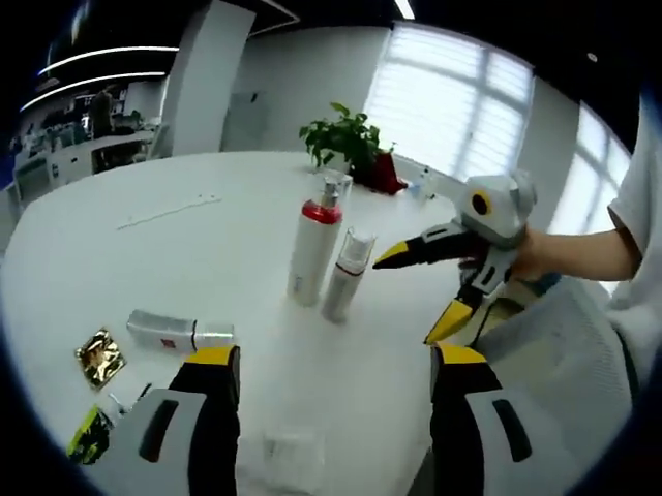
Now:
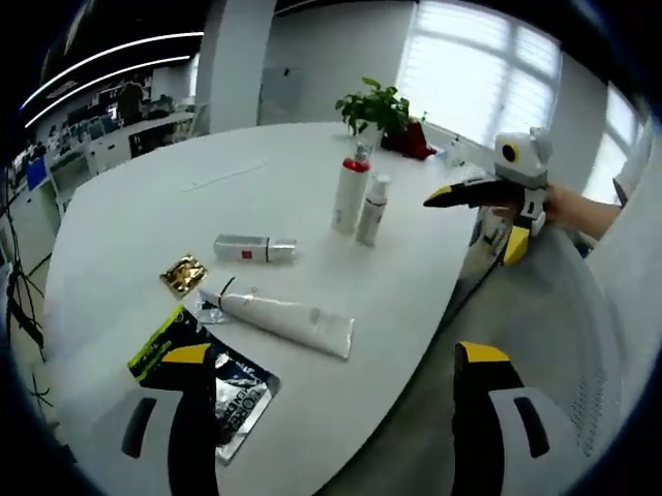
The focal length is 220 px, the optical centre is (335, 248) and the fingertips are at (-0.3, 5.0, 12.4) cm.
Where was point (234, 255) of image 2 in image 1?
[153, 342]
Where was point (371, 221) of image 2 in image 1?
[343, 293]
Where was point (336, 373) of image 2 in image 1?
out of view
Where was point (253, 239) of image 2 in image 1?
[176, 322]
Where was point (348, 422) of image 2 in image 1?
out of view
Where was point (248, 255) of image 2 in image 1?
[170, 344]
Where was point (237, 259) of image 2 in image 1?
[158, 348]
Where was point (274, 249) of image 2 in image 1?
[204, 338]
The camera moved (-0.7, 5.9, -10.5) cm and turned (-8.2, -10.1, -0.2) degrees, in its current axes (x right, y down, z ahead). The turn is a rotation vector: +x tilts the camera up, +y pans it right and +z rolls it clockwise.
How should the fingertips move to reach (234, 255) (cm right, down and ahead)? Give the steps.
Match in image 1: (153, 342)
Lens distortion: too large to triangulate
Depth ≈ 29.5 cm
Right of the camera ≈ -14.7 cm
Down from the camera ≈ 1.1 cm
Offset = (right, down, depth) - fingertips = (-14.7, 1.1, 29.5) - (-0.3, 5.0, 12.4) = (-14.4, -3.9, 17.1) cm
Between the fingers? no
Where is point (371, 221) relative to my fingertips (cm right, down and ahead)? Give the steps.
Match in image 1: (343, 293)
Lens distortion: small
Without the rotation = (343, 293) rotated by (8.2, 10.1, 0.2) degrees = (382, 262)
Parallax in y = 262 - 221 = 41 px
Pixels from centre = 262 - 248 = 14 px
Depth = (focal length · move down - pixels from centre · move ahead) / parallax = (220 · 5.9 - 14 · (-10.5)) / 41 = (1298 - (-147)) / 41 = 1445 / 41 = 35.2 cm
Right of the camera = (x - centre x) · depth / focal length = (371 - 335) · 35.2 / 220 = 5.8 cm
Down from the camera = (y - centre y) · depth / focal length = (221 - 248) · 35.2 / 220 = -4.3 cm
Offset = (right, down, depth) - fingertips = (5.8, -4.3, 35.2) - (-0.3, 5.0, 12.4) = (6.1, -9.3, 22.8) cm
Between the fingers? no
